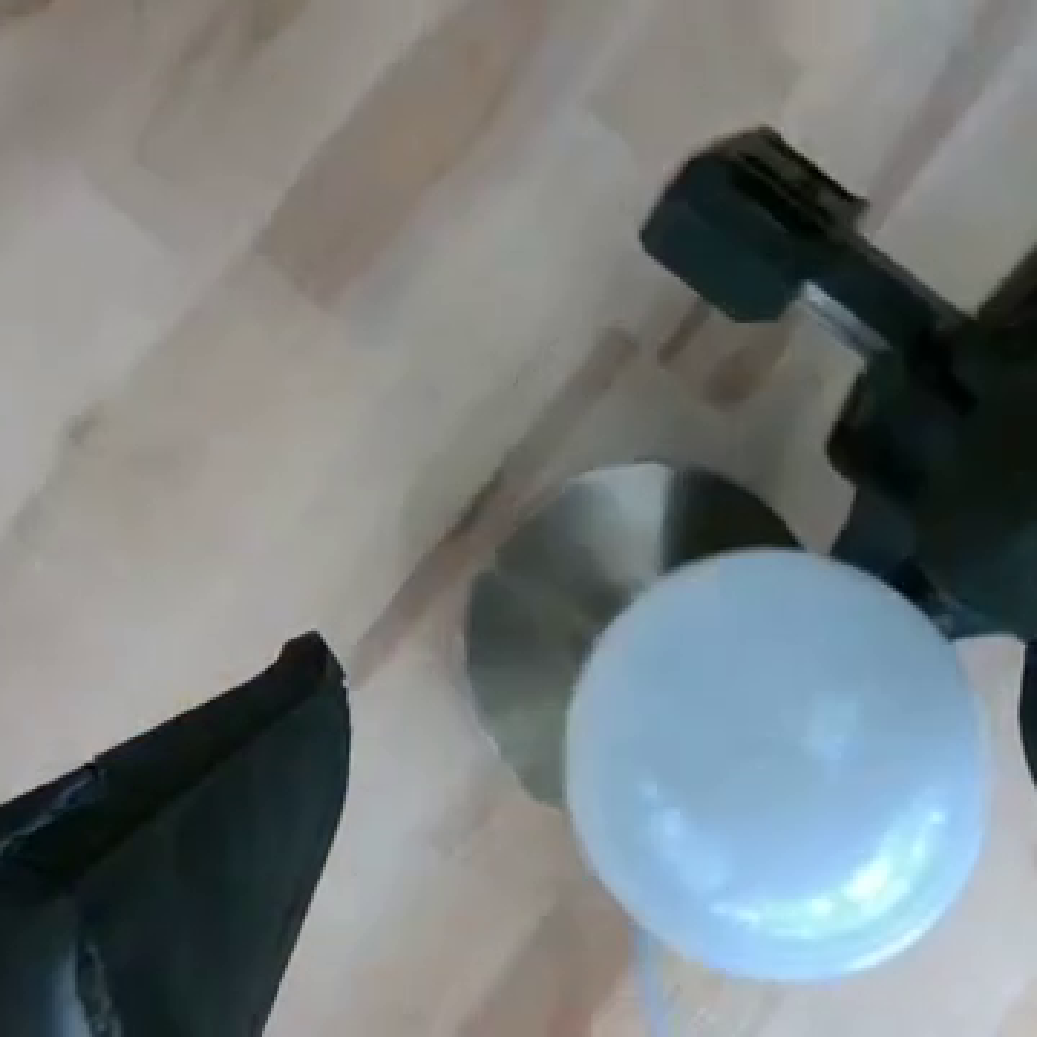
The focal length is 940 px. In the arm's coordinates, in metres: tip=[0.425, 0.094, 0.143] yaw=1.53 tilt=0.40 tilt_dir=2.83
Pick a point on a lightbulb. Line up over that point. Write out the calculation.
Lightbulb: at (776, 756)
Going straight down, the gripper lands at: (575, 604)
Offset right in the picture ~ 0.020 m
Offset up in the picture ~ -0.015 m
Picture right, in the arm's axes = (cos(yaw), sin(yaw)) = (cos(1.53), sin(1.53)) = (0.041, 0.999)
Picture up, in the arm's axes = (-sin(yaw), cos(yaw)) = (-0.999, 0.041)
Move = offset right * picture right + offset up * picture up = 0.020 * (0.041, 0.999) + (-0.015) * (-0.999, 0.041) = (0.016, 0.019) m
Target = tip + move = (0.425, 0.094) + (0.016, 0.019) = (0.441, 0.113) m
Length of the move = sqrt(0.016**2 + 0.019**2) = 0.025 m
Lined up before the move (within 0.02 m)? 0.025 >= 0.02, so no
